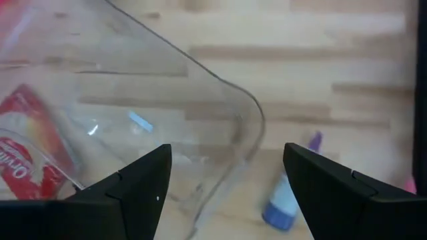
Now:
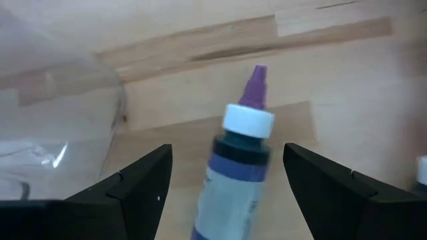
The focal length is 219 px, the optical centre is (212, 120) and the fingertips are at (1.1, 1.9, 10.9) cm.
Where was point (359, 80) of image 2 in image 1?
[368, 148]
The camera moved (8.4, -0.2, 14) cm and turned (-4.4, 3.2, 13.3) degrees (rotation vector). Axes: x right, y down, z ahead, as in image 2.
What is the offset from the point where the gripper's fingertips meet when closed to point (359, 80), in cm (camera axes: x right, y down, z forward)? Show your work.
In image 1: (368, 148)
Lens distortion: small, but the shift is too small to rely on once the turn is undone
Depth ≈ 14.9 cm
Right of the camera ≈ 10.2 cm
Down from the camera ≈ -2.7 cm
Offset = (right, down, depth) - fingertips = (10.2, -2.7, 14.9) - (1.1, 1.9, 10.9) = (9.1, -4.6, 4.0) cm
Between the fingers? no
